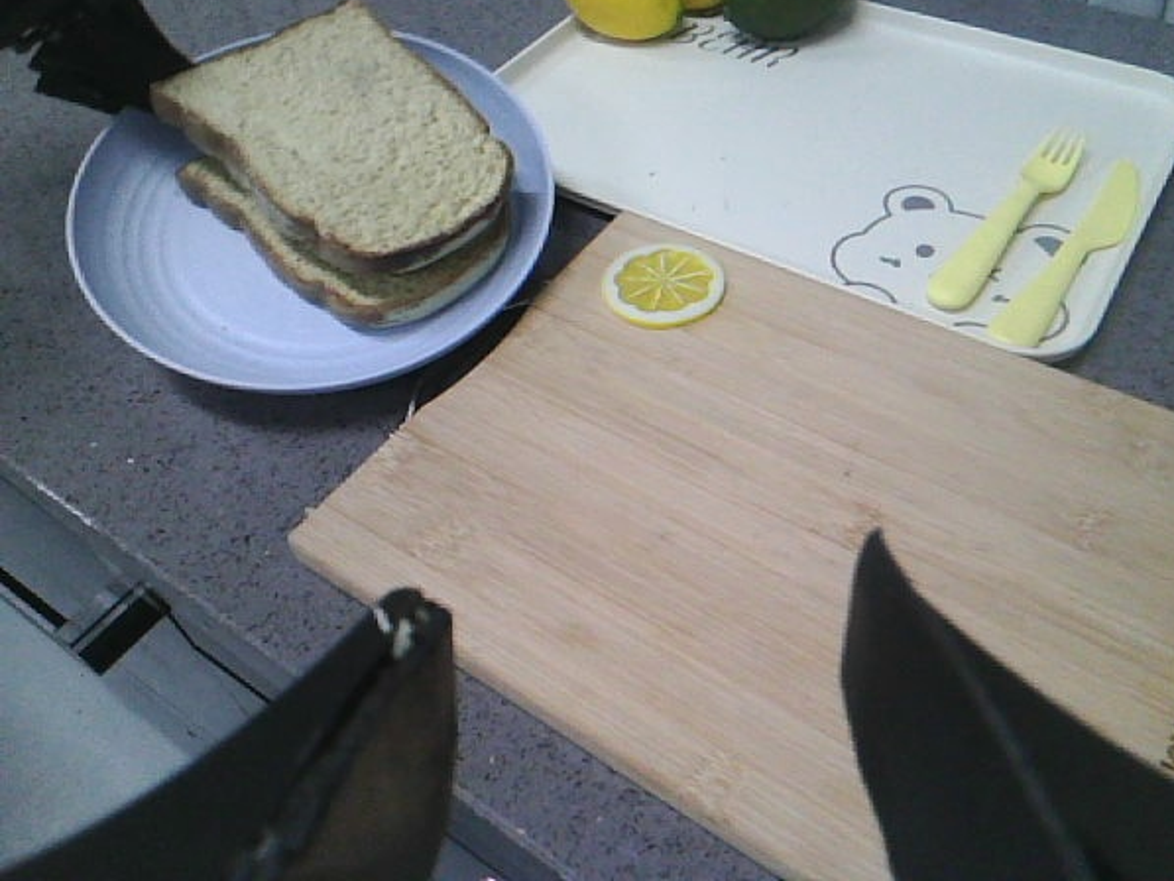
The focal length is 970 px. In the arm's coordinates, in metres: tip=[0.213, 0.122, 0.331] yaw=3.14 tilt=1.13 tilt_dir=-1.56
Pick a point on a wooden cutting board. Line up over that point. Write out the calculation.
Wooden cutting board: at (636, 508)
Going straight down, the gripper lands: below the picture
Gap right in the picture ≈ -0.008 m
Gap up in the picture ≈ 0.172 m
Picture right, in the arm's axes = (cos(yaw), sin(yaw)) = (cos(3.14), sin(3.14)) = (-1.000, 0.002)
Picture up, in the arm's axes = (-sin(yaw), cos(yaw)) = (-0.002, -1.000)
Move = gap right × picture right + gap up × picture up = -0.008 × (-1.000, 0.002) + 0.172 × (-0.002, -1.000) = (0.008, -0.172) m
Goal = tip + move = (0.213, 0.122) + (0.008, -0.172) = (0.221, -0.050) m
Length of the move = √(0.008² + (-0.172)²) = 0.172 m
Lined up before moving (within 0.02 m)? 0.172 ≥ 0.02, so no
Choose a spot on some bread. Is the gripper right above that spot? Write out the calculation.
Bread: at (374, 164)
Going straight down, the gripper lands: below the picture
Gap right in the picture ≈ -0.123 m
Gap up in the picture ≈ 0.329 m
Picture right, in the arm's axes = (cos(yaw), sin(yaw)) = (cos(3.14), sin(3.14)) = (-1.000, 0.002)
Picture up, in the arm's axes = (-sin(yaw), cos(yaw)) = (-0.002, -1.000)
Move = gap right × picture right + gap up × picture up = -0.123 × (-1.000, 0.002) + 0.329 × (-0.002, -1.000) = (0.122, -0.329) m
Goal = tip + move = (0.213, 0.122) + (0.122, -0.329) = (0.335, -0.207) m
Length of the move = √(0.122² + (-0.329)²) = 0.351 m
Lined up (within 0.02 m)? 0.351 ≥ 0.02, so no
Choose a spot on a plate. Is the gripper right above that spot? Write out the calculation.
Plate: at (181, 286)
Going straight down, the gripper lands: below the picture
Gap right in the picture ≈ -0.231 m
Gap up in the picture ≈ 0.318 m
Picture right, in the arm's axes = (cos(yaw), sin(yaw)) = (cos(3.14), sin(3.14)) = (-1.000, 0.002)
Picture up, in the arm's axes = (-sin(yaw), cos(yaw)) = (-0.002, -1.000)
Move = gap right × picture right + gap up × picture up = -0.231 × (-1.000, 0.002) + 0.318 × (-0.002, -1.000) = (0.230, -0.318) m
Goal = tip + move = (0.213, 0.122) + (0.230, -0.318) = (0.443, -0.196) m
Length of the move = √(0.230² + (-0.318)²) = 0.392 m
Lined up (within 0.02 m)? 0.392 ≥ 0.02, so no
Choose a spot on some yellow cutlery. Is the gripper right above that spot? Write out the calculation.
Yellow cutlery: at (1025, 319)
Going straight down, the gripper lands: below the picture
Gap right in the picture ≈ 0.174 m
Gap up in the picture ≈ 0.276 m
Picture right, in the arm's axes = (cos(yaw), sin(yaw)) = (cos(3.14), sin(3.14)) = (-1.000, 0.002)
Picture up, in the arm's axes = (-sin(yaw), cos(yaw)) = (-0.002, -1.000)
Move = gap right × picture right + gap up × picture up = 0.174 × (-1.000, 0.002) + 0.276 × (-0.002, -1.000) = (-0.175, -0.276) m
Goal = tip + move = (0.213, 0.122) + (-0.175, -0.276) = (0.038, -0.154) m
Length of the move = √((-0.175)² + (-0.276)²) = 0.327 m
Lined up (within 0.02 m)? 0.327 ≥ 0.02, so no
